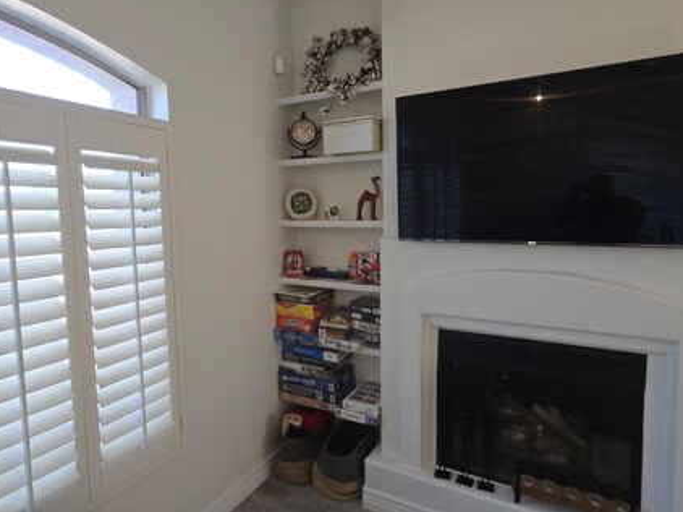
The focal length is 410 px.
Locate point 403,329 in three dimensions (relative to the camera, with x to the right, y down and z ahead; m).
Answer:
(0.29, 0.35, 1.96)

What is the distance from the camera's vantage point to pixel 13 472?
1.19m

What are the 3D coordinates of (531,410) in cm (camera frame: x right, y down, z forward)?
(85, 69, 187)

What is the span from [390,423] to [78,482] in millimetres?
1328

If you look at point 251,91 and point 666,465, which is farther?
point 251,91

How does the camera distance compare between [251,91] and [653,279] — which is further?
[251,91]

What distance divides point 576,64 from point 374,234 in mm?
1171

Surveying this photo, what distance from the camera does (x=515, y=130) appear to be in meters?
1.64

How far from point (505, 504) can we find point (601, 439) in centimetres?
48

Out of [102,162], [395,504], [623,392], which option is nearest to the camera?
[102,162]

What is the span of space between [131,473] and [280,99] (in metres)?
1.93

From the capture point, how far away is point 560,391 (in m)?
1.78

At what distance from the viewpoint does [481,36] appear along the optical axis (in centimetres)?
177

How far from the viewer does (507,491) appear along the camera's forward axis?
6.00 ft

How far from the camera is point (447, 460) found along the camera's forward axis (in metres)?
1.97

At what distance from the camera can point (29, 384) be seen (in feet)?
3.92

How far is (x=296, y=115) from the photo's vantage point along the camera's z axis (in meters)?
2.41

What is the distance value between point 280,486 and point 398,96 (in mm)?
2109

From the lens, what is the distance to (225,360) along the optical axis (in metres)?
2.02

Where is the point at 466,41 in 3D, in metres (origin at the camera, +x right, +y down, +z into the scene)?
(0.54, -0.94, 1.79)

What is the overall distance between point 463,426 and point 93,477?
1538 mm

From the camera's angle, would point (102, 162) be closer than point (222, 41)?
Yes

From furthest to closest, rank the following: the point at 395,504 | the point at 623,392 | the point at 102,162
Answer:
the point at 395,504, the point at 623,392, the point at 102,162
